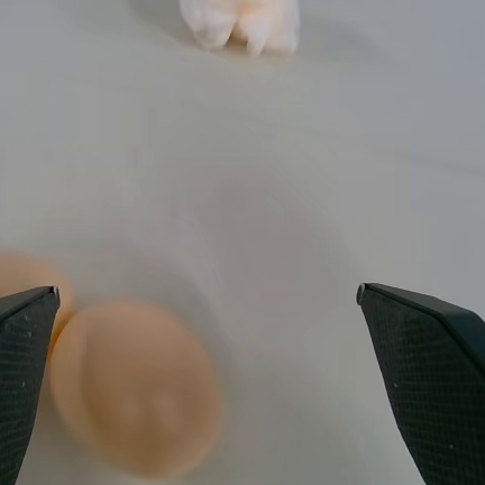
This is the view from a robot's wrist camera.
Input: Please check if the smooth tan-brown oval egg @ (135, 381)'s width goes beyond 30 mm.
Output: yes
